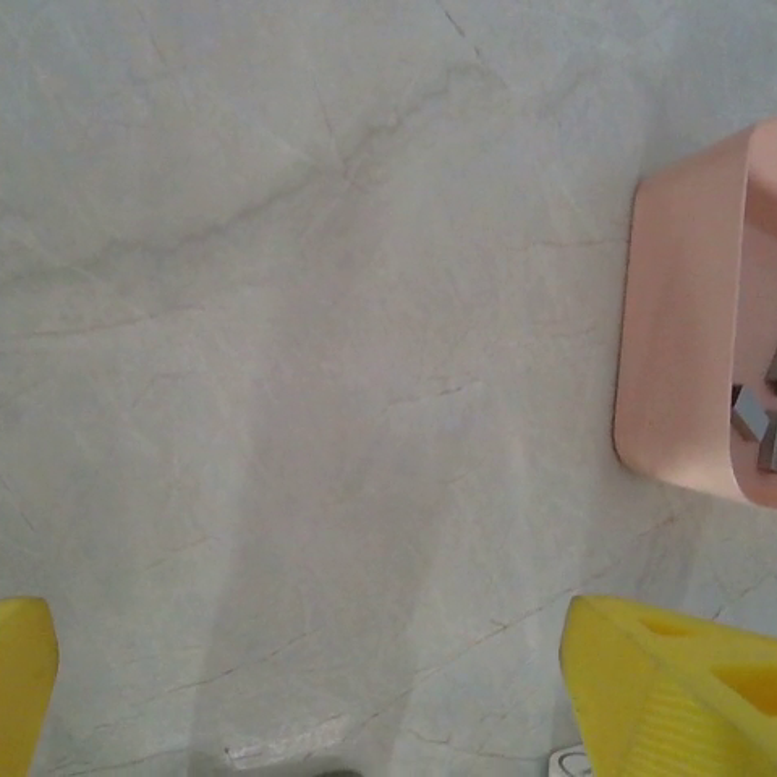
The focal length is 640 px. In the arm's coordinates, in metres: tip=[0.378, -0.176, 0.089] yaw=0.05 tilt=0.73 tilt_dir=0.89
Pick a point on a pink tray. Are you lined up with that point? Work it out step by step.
Pink tray: at (685, 322)
Spot straight below the gripper: (160, 554)
Offset right in the image ~ 0.167 m
Offset up in the image ~ 0.065 m
Image right, in the arm's axes = (cos(yaw), sin(yaw)) = (cos(0.05), sin(0.05)) = (0.999, 0.050)
Image up, in the arm's axes = (-sin(yaw), cos(yaw)) = (-0.050, 0.999)
Move = offset right * image right + offset up * image up = 0.167 * (0.999, 0.050) + 0.065 * (-0.050, 0.999) = (0.164, 0.073) m
Target = tip + move = (0.378, -0.176) + (0.164, 0.073) = (0.542, -0.103) m
Length of the move = sqrt(0.164**2 + 0.073**2) = 0.180 m
Lined up (within 0.02 m)? 0.180 >= 0.02, so no
